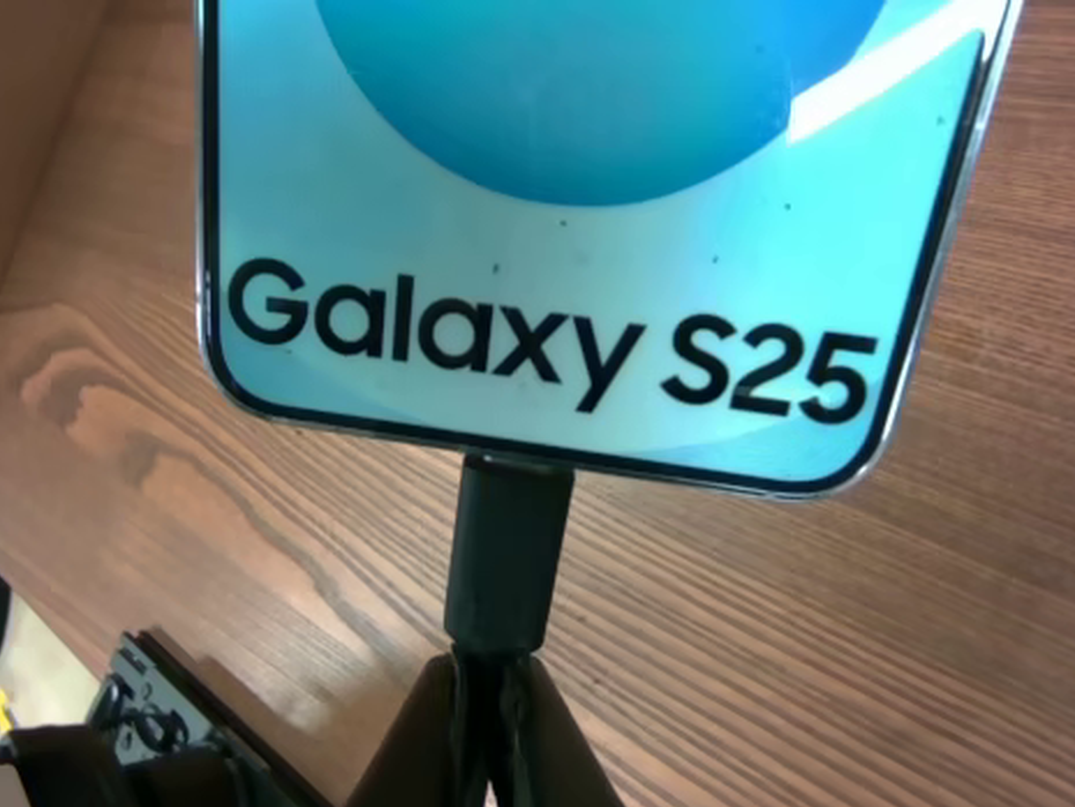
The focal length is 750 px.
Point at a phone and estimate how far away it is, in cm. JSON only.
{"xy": [579, 211], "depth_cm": 7.1}
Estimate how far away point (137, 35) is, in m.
0.70
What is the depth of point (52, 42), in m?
0.71
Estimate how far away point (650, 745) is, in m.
0.35
